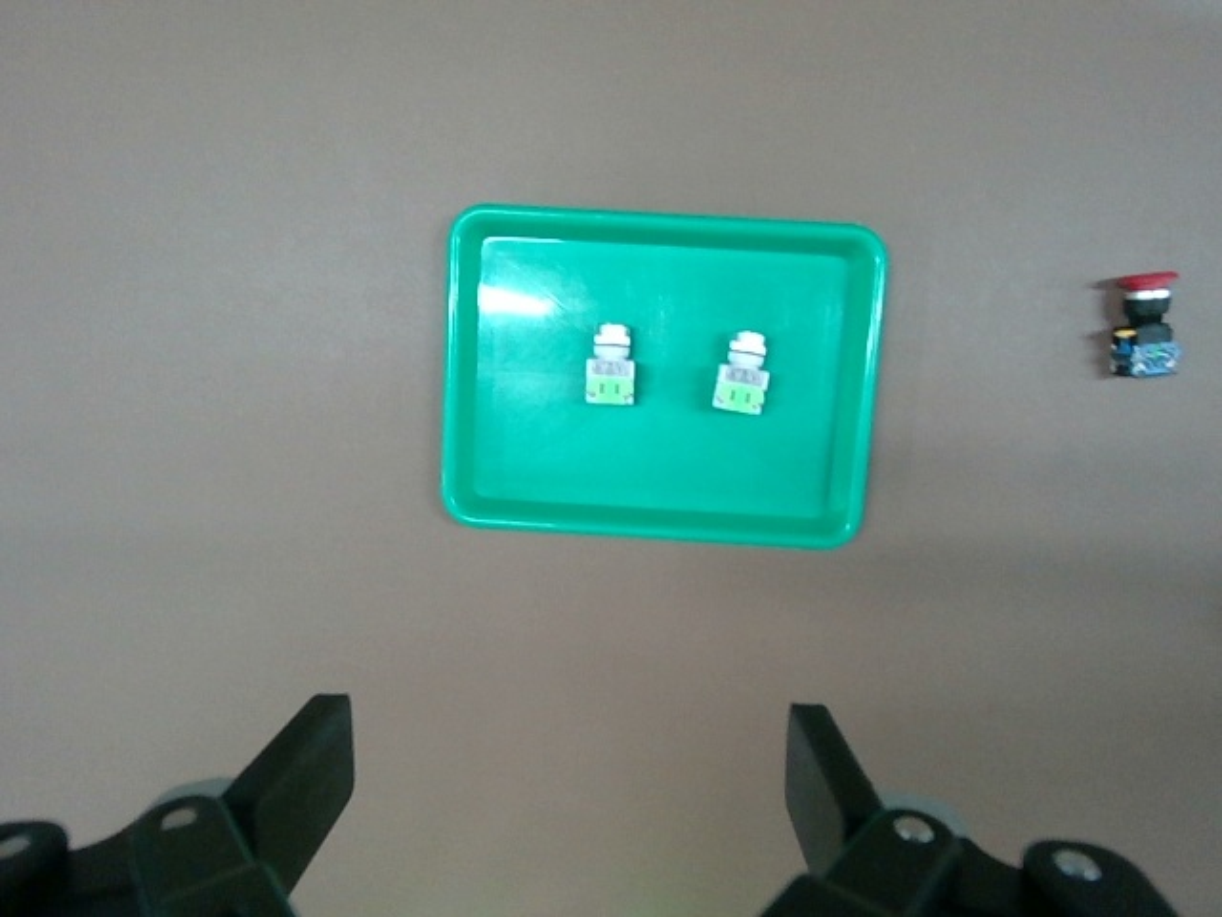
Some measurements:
1. how wide would u say the green tray located at (x=541, y=459) is
Give it in mm. Roughly is fine. Don't use digits.
three hundred thirty-five millimetres
